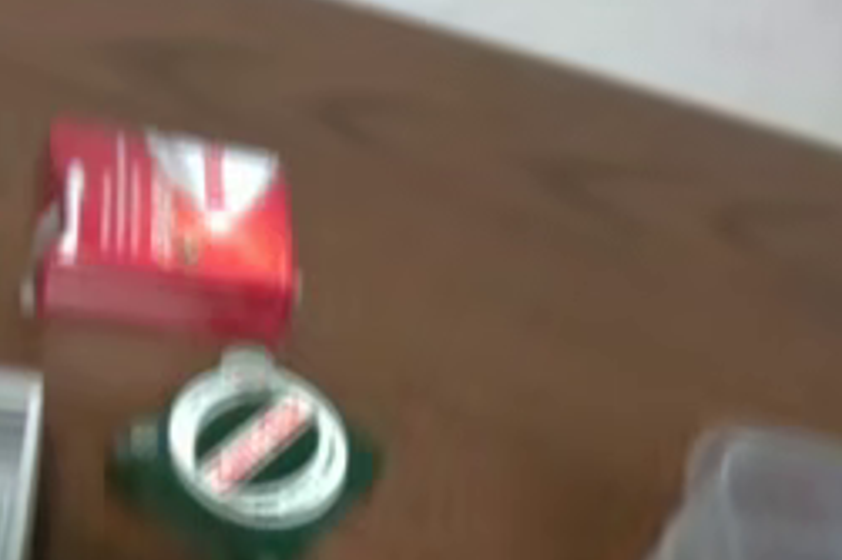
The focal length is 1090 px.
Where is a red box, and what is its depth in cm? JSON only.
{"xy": [166, 253], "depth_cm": 36.7}
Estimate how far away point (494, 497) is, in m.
0.39
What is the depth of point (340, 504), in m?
0.34
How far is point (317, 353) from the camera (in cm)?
40.5
